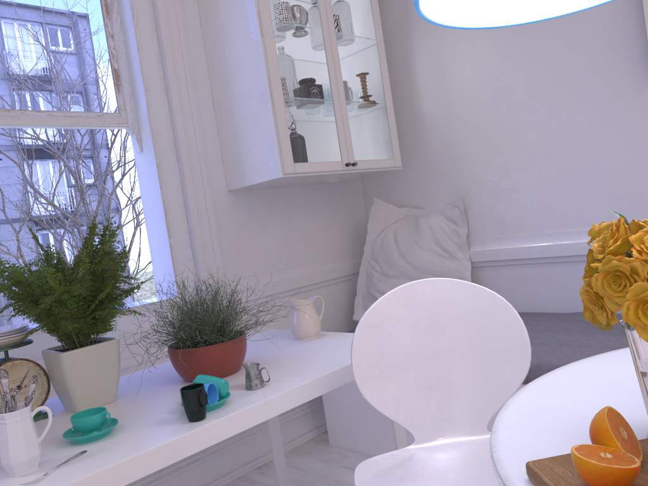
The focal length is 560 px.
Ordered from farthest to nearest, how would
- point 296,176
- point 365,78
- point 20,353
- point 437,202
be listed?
point 437,202
point 365,78
point 296,176
point 20,353

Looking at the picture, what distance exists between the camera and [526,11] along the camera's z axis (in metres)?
1.29

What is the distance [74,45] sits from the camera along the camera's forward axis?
7.49 feet

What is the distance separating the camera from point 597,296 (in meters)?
0.82

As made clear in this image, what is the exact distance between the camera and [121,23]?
242cm

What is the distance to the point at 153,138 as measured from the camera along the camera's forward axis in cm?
237

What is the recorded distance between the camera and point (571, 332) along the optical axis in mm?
2094

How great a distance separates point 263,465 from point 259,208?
3.85 ft

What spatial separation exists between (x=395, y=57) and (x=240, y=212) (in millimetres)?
1187

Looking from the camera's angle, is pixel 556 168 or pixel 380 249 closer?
pixel 556 168

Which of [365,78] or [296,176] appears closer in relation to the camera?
[296,176]

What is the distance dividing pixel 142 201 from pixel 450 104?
1.54 metres

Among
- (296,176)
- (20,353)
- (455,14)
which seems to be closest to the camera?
(455,14)

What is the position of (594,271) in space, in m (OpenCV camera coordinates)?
(0.42, 0.04, 0.86)

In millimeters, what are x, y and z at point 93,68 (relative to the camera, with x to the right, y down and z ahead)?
(-958, -724, 2332)

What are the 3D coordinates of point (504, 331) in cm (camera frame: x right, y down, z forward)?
(45, 22, 139)

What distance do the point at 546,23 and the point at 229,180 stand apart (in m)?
1.54

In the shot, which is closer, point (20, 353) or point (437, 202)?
point (20, 353)

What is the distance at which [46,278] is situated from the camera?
147 cm

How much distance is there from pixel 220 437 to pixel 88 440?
0.29 metres

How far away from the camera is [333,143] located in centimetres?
252

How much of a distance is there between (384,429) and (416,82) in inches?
67.4

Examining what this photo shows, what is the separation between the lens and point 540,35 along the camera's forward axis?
2425 millimetres
